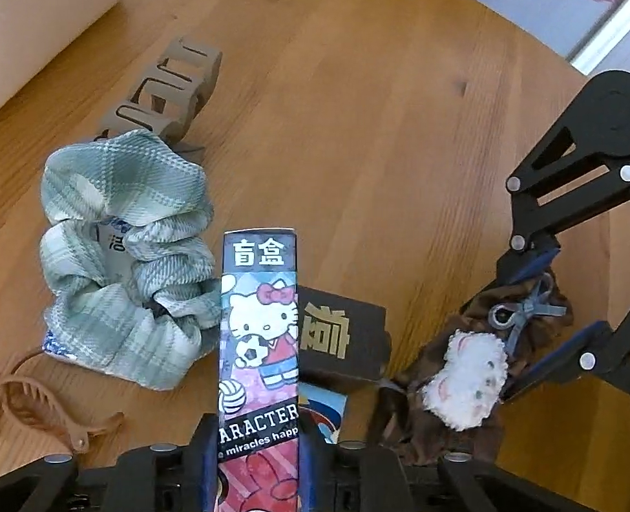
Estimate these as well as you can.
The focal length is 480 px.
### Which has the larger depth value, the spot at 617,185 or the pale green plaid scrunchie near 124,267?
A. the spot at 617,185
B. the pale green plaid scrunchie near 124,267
A

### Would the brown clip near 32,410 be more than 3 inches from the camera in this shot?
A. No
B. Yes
B

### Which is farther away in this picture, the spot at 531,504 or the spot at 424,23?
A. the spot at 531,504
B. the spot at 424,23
B

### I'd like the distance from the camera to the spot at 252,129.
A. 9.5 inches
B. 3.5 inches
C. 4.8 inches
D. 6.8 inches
A

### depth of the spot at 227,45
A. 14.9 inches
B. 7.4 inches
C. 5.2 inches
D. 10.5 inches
D

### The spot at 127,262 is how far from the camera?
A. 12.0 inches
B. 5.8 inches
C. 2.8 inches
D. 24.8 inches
B

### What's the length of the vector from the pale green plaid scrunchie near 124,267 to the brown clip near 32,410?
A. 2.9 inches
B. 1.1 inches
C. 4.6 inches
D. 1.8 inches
A

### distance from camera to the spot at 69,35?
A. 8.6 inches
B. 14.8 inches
A

